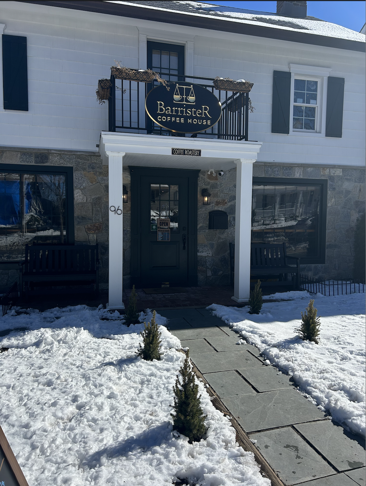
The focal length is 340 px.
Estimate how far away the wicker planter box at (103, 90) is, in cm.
615.6
